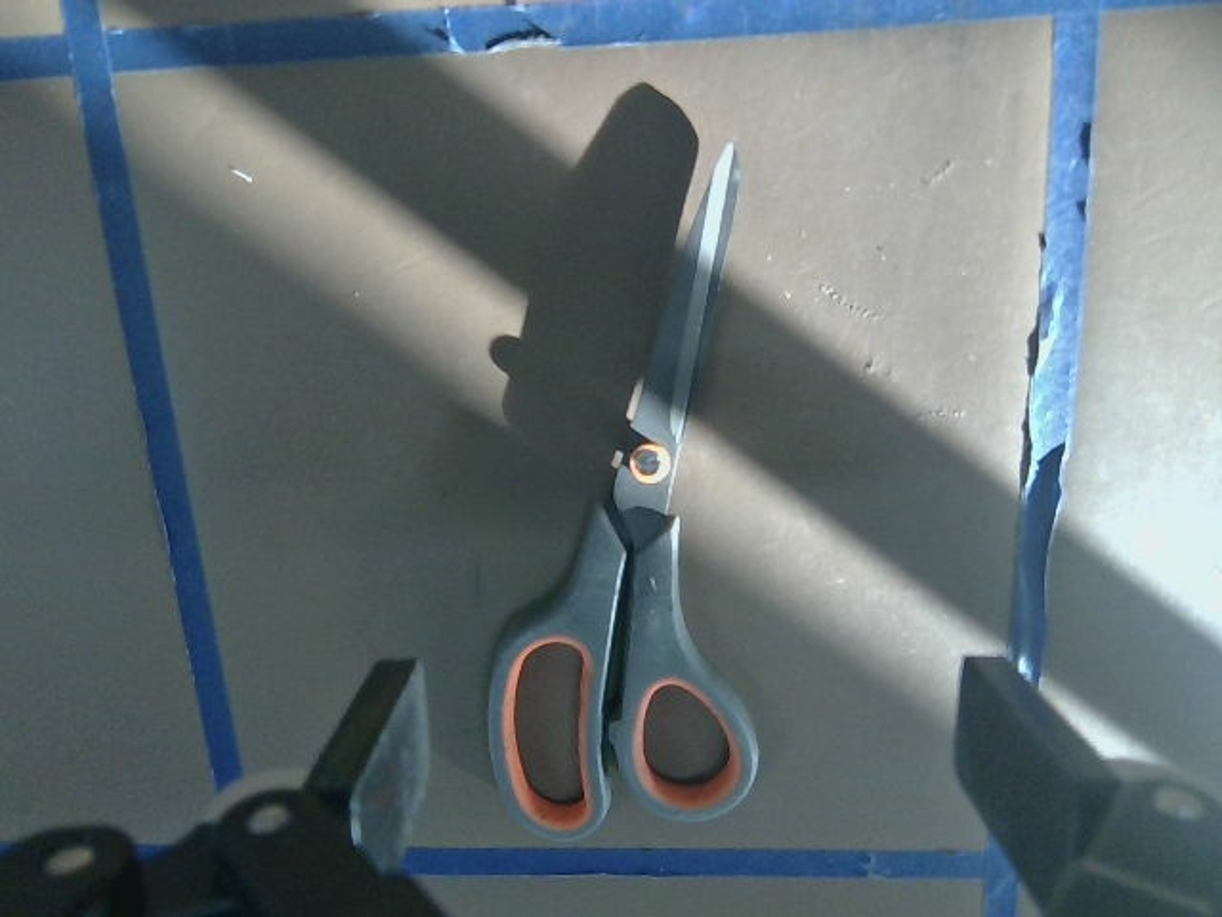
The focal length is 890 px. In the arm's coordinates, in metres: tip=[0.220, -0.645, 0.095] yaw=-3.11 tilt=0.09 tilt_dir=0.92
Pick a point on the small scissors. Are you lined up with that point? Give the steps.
Small scissors: pixel (642, 667)
Where the gripper would land: (694, 511)
Offset right in the image ≈ -0.014 m
Offset up in the image ≈ -0.041 m
Image right, in the arm's axes = (cos(yaw), sin(yaw)) = (cos(-3.11), sin(-3.11)) = (-1.000, -0.032)
Image up, in the arm's axes = (-sin(yaw), cos(yaw)) = (0.032, -1.000)
Move = offset right × image right + offset up × image up = -0.014 × (-1.000, -0.032) + (-0.041) × (0.032, -1.000) = (0.013, 0.041) m
Target = tip + move = (0.220, -0.645) + (0.013, 0.041) = (0.233, -0.604) m
Distance to move = √(0.013² + 0.041²) = 0.043 m
Lined up (within 0.02 m)? 0.043 ≥ 0.02, so no
